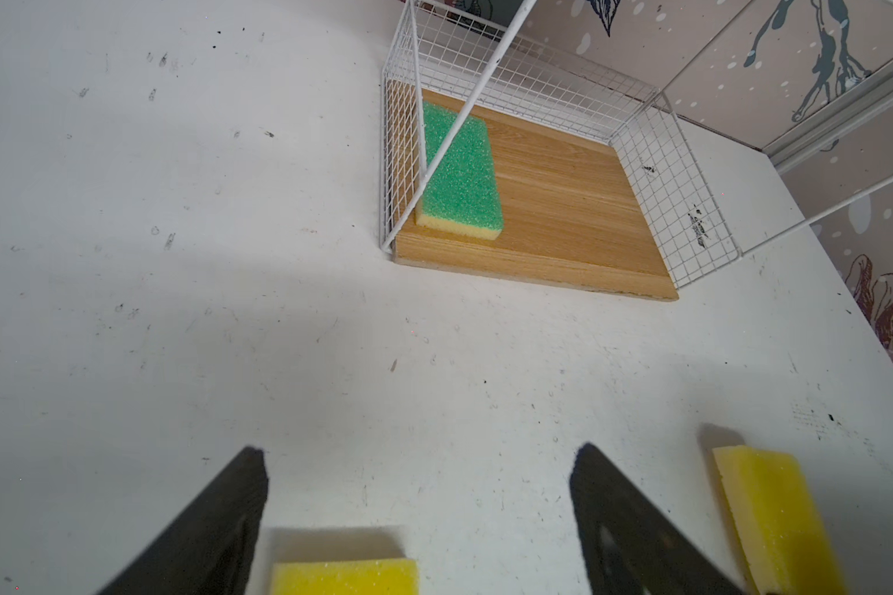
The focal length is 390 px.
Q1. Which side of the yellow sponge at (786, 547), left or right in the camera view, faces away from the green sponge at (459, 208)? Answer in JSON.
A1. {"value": "right"}

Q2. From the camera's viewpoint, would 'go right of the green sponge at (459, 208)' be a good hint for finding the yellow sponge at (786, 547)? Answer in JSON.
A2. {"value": "yes"}

